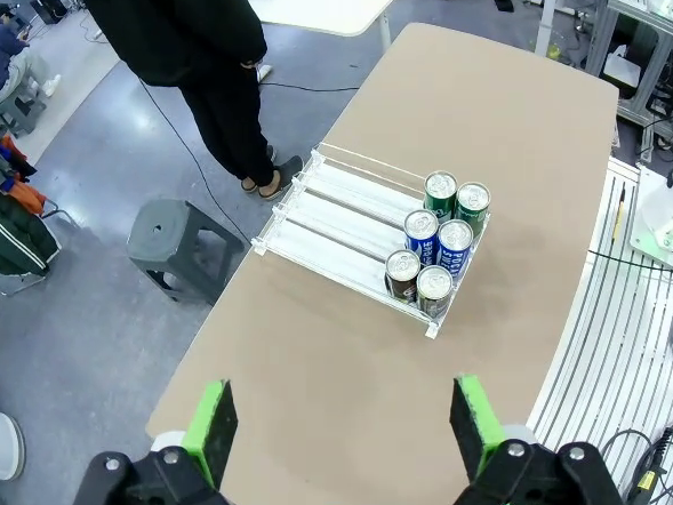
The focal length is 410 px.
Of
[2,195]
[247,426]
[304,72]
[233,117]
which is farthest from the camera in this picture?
[304,72]

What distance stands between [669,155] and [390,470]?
6.968 ft

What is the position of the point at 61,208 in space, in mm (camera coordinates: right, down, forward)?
(-1797, -292, 2252)

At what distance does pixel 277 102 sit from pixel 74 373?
6.012 feet

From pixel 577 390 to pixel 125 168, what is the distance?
98.22 inches

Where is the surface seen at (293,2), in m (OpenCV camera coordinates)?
(-0.145, -0.815, 1.167)

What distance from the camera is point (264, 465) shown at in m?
0.628

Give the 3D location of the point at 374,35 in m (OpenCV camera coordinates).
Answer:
(0.233, -1.369, 2.343)

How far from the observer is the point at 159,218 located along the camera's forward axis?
4.847 ft

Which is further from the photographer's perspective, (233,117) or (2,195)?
(2,195)

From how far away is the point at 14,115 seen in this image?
261.3cm

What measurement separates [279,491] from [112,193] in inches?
84.57

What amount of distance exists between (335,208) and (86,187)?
86.36 inches

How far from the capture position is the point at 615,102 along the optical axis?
0.792 m

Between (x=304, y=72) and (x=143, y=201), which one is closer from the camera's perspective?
(x=143, y=201)

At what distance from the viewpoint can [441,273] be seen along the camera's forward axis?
0.580 metres

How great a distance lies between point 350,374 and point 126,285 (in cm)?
164.0

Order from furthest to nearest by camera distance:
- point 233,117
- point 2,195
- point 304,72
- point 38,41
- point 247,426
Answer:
1. point 38,41
2. point 304,72
3. point 2,195
4. point 233,117
5. point 247,426

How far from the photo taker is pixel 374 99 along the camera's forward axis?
2.954 ft

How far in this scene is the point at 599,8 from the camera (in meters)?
1.520

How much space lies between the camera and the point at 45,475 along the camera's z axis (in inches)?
59.68

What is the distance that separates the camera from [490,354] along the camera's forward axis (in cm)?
63.8

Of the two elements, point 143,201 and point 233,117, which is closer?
point 233,117
